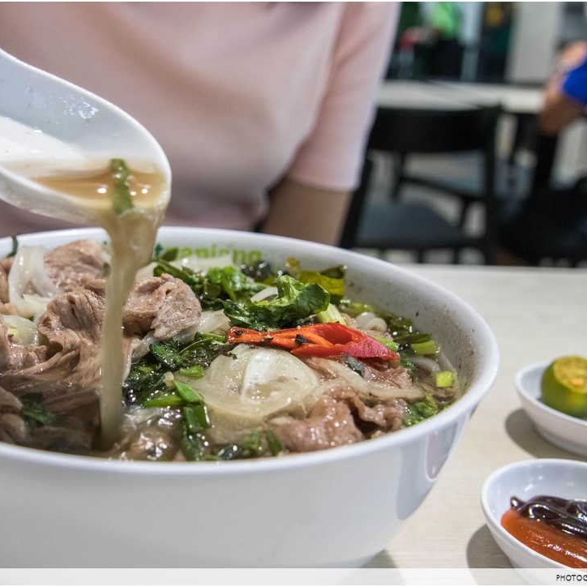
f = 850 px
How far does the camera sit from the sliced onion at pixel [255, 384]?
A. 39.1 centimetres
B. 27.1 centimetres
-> B
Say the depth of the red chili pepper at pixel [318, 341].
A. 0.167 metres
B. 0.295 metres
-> B
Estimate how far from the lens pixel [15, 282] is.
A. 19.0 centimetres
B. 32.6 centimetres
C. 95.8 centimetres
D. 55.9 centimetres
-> B
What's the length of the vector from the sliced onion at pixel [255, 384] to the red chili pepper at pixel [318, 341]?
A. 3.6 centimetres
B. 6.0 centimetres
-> A
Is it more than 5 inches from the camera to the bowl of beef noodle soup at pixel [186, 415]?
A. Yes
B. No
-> A
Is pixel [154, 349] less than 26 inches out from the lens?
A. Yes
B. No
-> A
